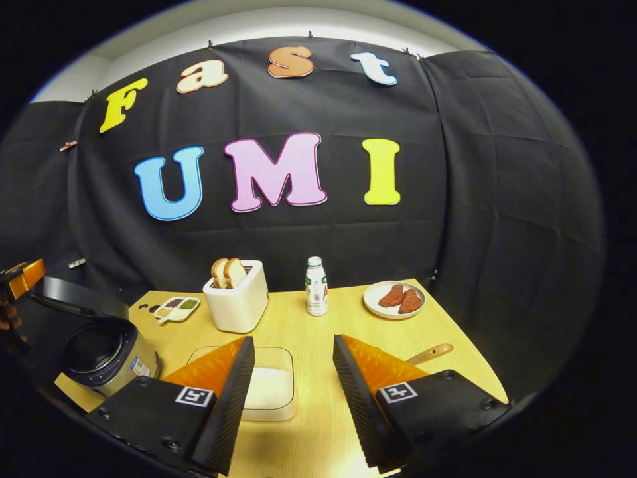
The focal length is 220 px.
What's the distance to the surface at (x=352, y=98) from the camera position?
about 71.7 cm
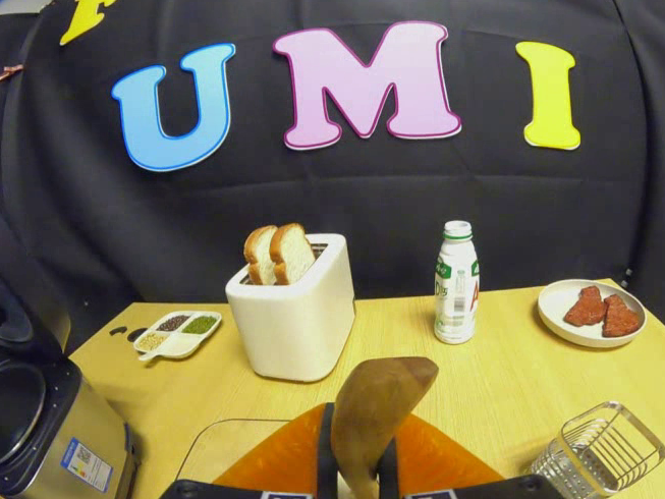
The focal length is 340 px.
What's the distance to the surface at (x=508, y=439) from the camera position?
about 26.1 cm
